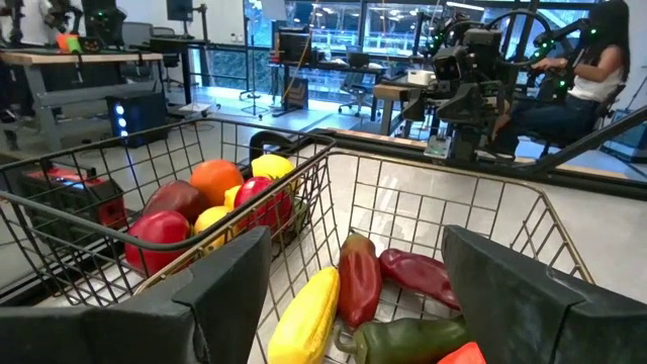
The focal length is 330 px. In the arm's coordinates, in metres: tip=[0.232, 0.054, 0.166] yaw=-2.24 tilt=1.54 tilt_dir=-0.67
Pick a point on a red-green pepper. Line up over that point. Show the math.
Red-green pepper: at (414, 269)
Where the gripper would land: below the image
Error right in the image ≈ 0.090 m
Error up in the image ≈ 0.186 m
Image right, in the arm's axes = (cos(yaw), sin(yaw)) = (cos(-2.24), sin(-2.24)) = (-0.620, -0.784)
Image up, in the arm's axes = (-sin(yaw), cos(yaw)) = (0.784, -0.620)
Move = error right × image right + error up × image up = 0.090 × (-0.620, -0.784) + 0.186 × (0.784, -0.620) = (0.090, -0.186) m
Target = tip + move = (0.232, 0.054) + (0.090, -0.186) = (0.322, -0.132) m
Distance to move = √(0.090² + (-0.186)²) = 0.207 m
Lined up already (within 0.02 m)? 0.207 ≥ 0.02, so no
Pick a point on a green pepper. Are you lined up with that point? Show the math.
Green pepper: at (405, 340)
Where the gripper would land: below the image
Error right in the image ≈ 0.061 m
Error up in the image ≈ 0.093 m
Image right, in the arm's axes = (cos(yaw), sin(yaw)) = (cos(-2.24), sin(-2.24)) = (-0.620, -0.784)
Image up, in the arm's axes = (-sin(yaw), cos(yaw)) = (0.784, -0.620)
Move = error right × image right + error up × image up = 0.061 × (-0.620, -0.784) + 0.093 × (0.784, -0.620) = (0.035, -0.105) m
Target = tip + move = (0.232, 0.054) + (0.035, -0.105) = (0.267, -0.051) m
Distance to move = √(0.035² + (-0.105)²) = 0.111 m
Lined up (within 0.02 m)? 0.111 ≥ 0.02, so no
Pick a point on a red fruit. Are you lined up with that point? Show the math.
Red fruit: at (163, 228)
Where the gripper would land: below the image
Error right in the image ≈ -0.167 m
Error up in the image ≈ 0.190 m
Image right, in the arm's axes = (cos(yaw), sin(yaw)) = (cos(-2.24), sin(-2.24)) = (-0.620, -0.784)
Image up, in the arm's axes = (-sin(yaw), cos(yaw)) = (0.784, -0.620)
Move = error right × image right + error up × image up = -0.167 × (-0.620, -0.784) + 0.190 × (0.784, -0.620) = (0.253, 0.013) m
Target = tip + move = (0.232, 0.054) + (0.253, 0.013) = (0.485, 0.067) m
Distance to move = √(0.253² + 0.013²) = 0.253 m
Lined up (within 0.02 m)? 0.253 ≥ 0.02, so no
